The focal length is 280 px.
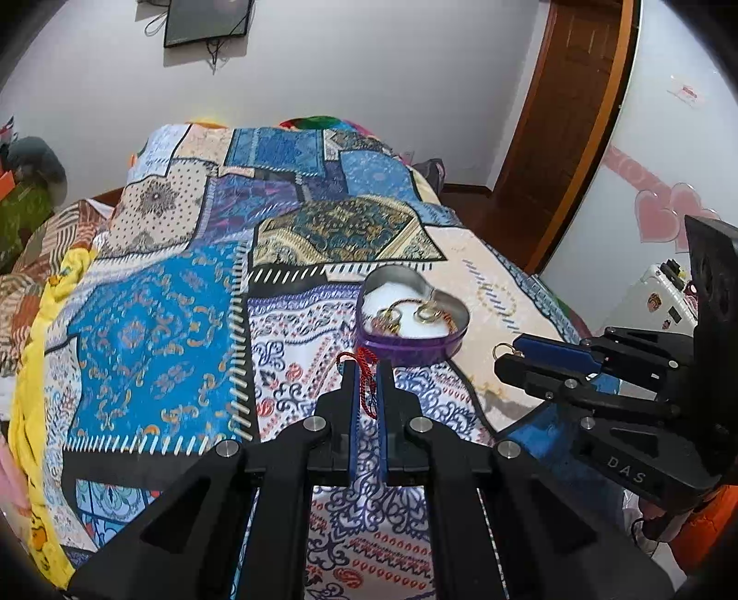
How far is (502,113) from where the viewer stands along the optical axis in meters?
1.630

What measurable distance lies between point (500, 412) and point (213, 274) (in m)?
0.314

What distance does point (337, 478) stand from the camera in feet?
0.219

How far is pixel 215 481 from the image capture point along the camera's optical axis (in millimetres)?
51

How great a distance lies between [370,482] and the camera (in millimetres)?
157

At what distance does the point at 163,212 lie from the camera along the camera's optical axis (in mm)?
422

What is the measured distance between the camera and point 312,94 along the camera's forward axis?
3.814ft

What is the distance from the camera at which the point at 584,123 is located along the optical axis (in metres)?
1.104

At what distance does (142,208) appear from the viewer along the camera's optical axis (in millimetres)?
407

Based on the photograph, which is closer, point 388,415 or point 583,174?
point 388,415

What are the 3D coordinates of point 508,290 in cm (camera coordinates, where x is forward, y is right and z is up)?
(32.9, 17.5, 0.9)

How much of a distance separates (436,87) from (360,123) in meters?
0.547

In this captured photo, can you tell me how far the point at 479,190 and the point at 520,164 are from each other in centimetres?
46.0

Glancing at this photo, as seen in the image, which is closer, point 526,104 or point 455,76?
point 455,76

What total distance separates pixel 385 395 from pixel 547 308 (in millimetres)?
325

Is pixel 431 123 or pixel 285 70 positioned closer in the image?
pixel 285 70

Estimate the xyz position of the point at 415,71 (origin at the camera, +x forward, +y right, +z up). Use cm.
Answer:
(123.0, 26.3, 129.4)

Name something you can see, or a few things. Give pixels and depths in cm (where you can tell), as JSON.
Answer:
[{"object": "red cord bracelet", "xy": [366, 376]}, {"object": "patchwork bedspread", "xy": [152, 323], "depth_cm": 21.4}, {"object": "purple heart-shaped tin", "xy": [412, 344], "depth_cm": 20.7}, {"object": "wooden door", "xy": [567, 124], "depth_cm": 122.8}]
